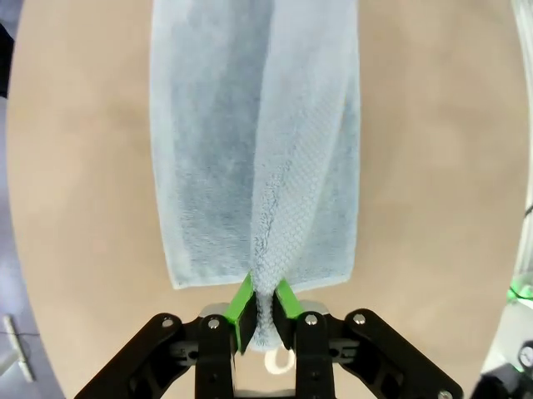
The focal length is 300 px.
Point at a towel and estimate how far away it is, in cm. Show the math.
Location: (254, 79)
Edge pixels: (154, 174), (358, 174)
Apparent size = 358 − 154 = 204 px
Physical size ≈ 17.5 cm
Distance = focal length × physical size ÷ apparent size = 300 × 17.5 ÷ 204 = 25.7 cm
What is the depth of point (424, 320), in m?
0.287
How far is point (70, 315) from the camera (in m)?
0.268
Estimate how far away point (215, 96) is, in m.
0.236
